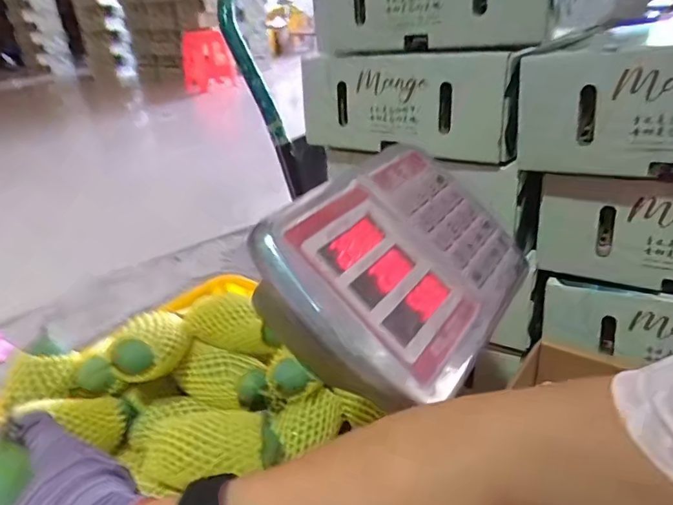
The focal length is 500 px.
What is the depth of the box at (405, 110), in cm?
63.1
